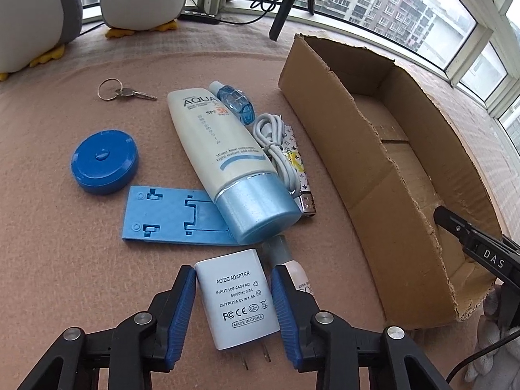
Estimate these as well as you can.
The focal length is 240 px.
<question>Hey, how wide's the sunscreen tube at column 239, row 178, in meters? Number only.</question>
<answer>0.042</answer>
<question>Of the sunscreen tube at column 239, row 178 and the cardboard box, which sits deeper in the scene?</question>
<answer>cardboard box</answer>
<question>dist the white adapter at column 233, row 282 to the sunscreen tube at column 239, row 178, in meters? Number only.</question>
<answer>0.054</answer>
